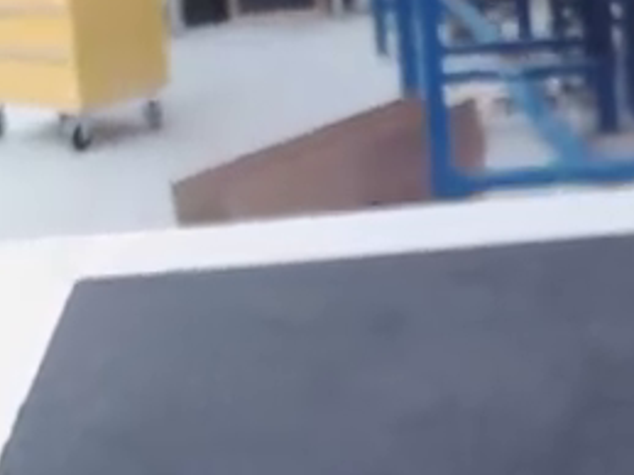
Which one is more in the foreground, point (x=272, y=449) or point (x=564, y=59)?
Looks like point (x=272, y=449).
Depth to point (x=118, y=126), please. Measure in cm.
Roughly 484cm.
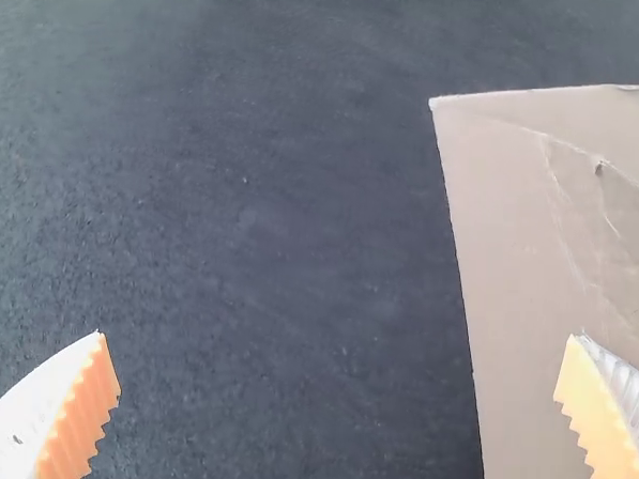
Depth to point (x=363, y=206), please. Measure in cm.
Roughly 31cm.
